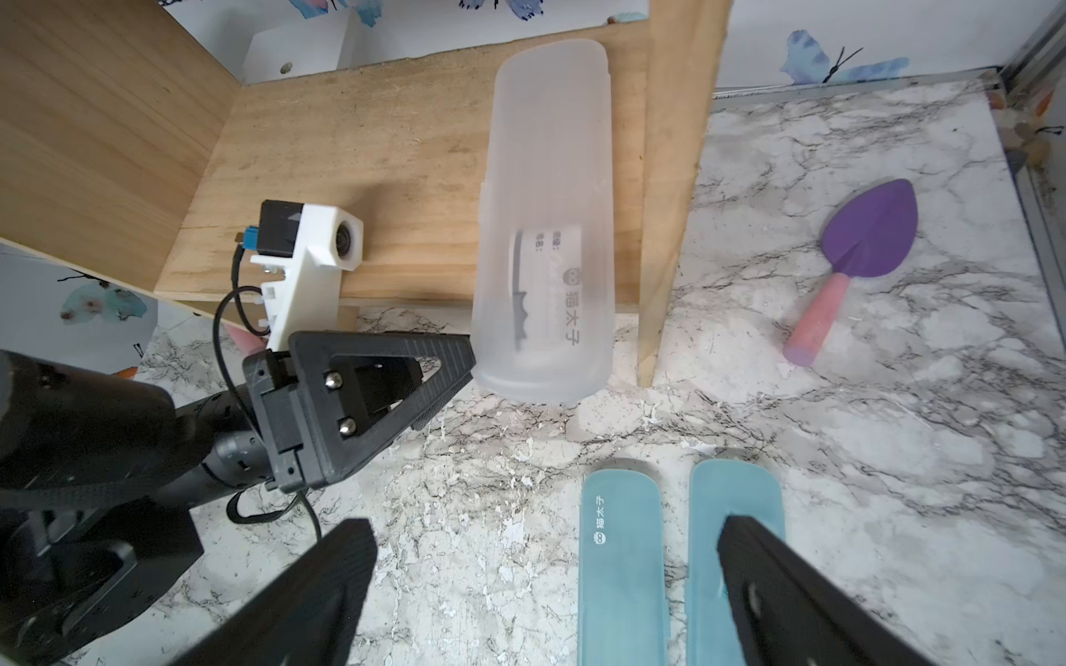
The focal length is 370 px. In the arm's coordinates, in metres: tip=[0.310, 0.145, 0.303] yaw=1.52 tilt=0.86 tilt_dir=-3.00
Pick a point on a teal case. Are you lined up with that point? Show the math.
Teal case: pixel (623, 616)
Where the gripper would land if it went straight down: (601, 503)
Gap right in the picture: about 0.014 m
Gap up in the picture: about -0.085 m
Picture right, in the arm's axes = (cos(yaw), sin(yaw)) = (cos(1.52), sin(1.52)) = (0.051, 0.999)
Picture up, in the arm's axes = (-sin(yaw), cos(yaw)) = (-0.999, 0.051)
Move = gap right * picture right + gap up * picture up = 0.014 * (0.051, 0.999) + (-0.085) * (-0.999, 0.051) = (0.086, 0.010) m
Goal = tip + move = (0.310, 0.145) + (0.086, 0.010) = (0.396, 0.155) m
Length of the move = sqrt(0.086^2 + 0.010^2) = 0.087 m
Lined up (within 0.02 m)? 0.087 >= 0.02, so no
